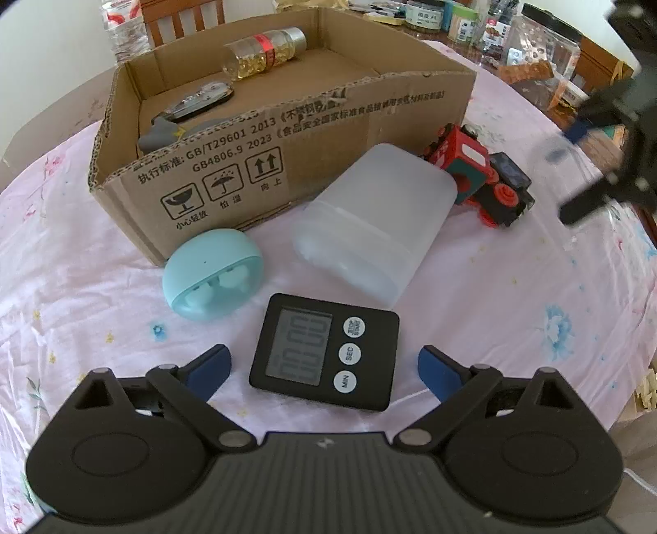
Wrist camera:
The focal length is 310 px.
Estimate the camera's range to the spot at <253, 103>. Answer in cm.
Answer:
Around 23.8 cm.
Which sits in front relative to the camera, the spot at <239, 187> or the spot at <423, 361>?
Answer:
The spot at <423, 361>.
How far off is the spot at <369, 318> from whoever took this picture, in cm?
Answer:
Around 15.0 cm.
